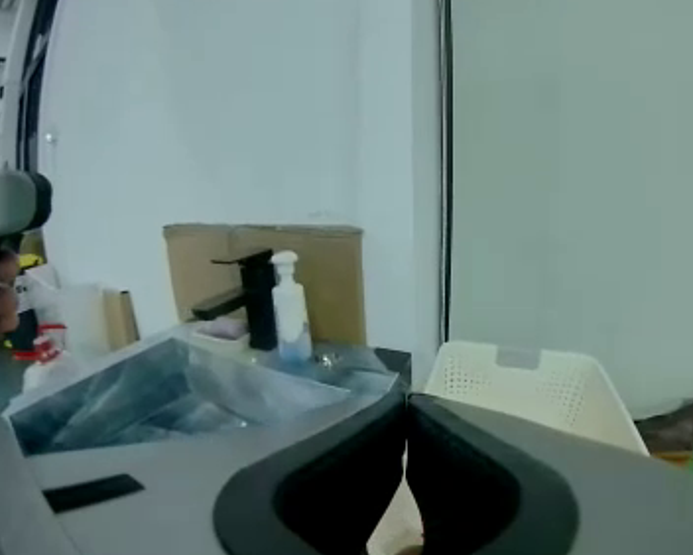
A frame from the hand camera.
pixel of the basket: <530, 390>
